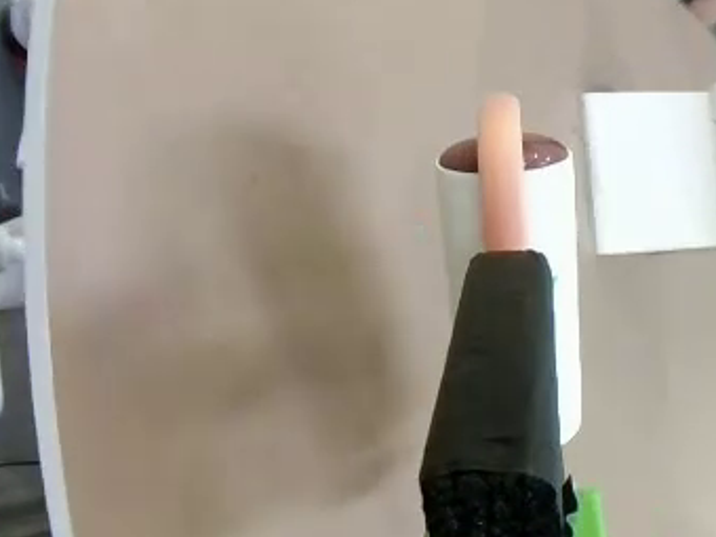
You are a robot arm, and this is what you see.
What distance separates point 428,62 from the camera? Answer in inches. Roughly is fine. 13 in
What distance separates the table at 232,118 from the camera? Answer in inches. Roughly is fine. 10 in
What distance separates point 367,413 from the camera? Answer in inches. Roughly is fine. 11 in
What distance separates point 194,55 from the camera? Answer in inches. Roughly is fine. 9 in
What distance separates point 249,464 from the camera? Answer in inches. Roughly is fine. 10 in
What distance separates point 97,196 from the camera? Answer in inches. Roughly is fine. 8 in
